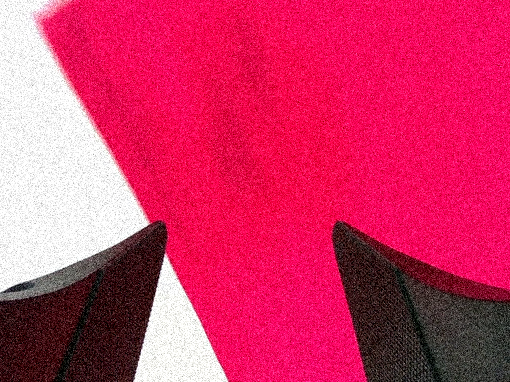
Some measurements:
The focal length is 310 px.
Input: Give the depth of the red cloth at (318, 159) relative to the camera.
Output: 20 centimeters
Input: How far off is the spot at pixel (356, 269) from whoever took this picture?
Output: 12 centimeters
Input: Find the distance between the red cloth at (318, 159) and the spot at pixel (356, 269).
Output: 9 centimeters
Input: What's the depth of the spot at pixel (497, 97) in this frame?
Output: 18 centimeters
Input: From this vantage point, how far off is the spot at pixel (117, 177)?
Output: 22 centimeters
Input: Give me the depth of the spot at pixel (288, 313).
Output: 22 centimeters
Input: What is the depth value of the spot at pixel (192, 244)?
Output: 22 centimeters
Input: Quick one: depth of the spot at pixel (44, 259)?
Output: 24 centimeters
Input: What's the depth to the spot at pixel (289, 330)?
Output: 22 centimeters
